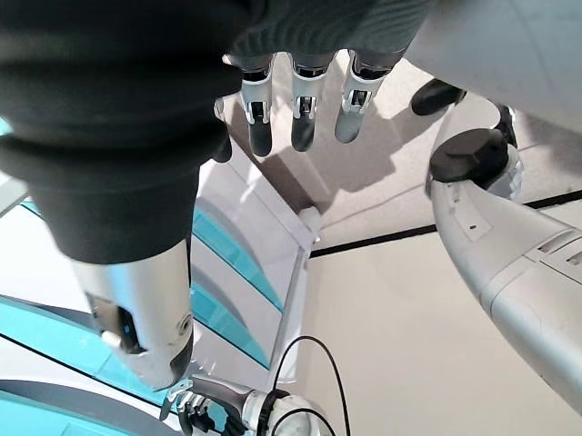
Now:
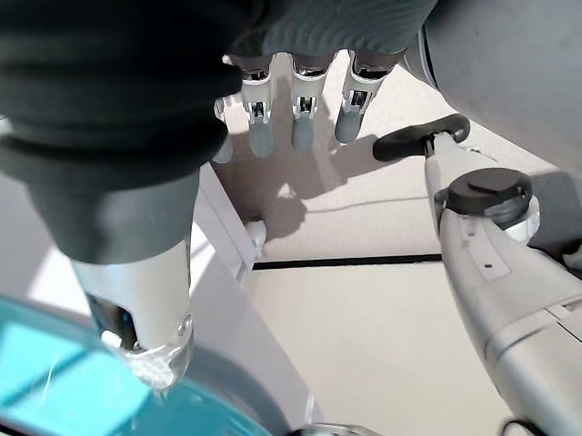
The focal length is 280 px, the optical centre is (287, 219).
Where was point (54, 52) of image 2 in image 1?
on the gripper
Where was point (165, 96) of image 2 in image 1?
on the gripper
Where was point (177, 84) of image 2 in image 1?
on the gripper
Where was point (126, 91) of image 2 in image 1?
on the gripper
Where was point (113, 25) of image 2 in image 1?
on the gripper
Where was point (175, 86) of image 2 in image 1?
on the gripper
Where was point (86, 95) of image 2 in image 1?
on the gripper
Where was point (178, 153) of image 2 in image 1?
on the gripper
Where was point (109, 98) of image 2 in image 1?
on the gripper
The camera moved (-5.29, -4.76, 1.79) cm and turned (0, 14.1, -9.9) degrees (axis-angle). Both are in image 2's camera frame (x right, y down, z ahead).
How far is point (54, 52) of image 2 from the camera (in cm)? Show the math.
Same point in image 1: it moves with the camera, so can't triangulate
Depth ≈ 4.0 cm
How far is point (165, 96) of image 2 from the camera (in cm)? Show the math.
Same point in image 1: it moves with the camera, so can't triangulate
Depth ≈ 4.8 cm
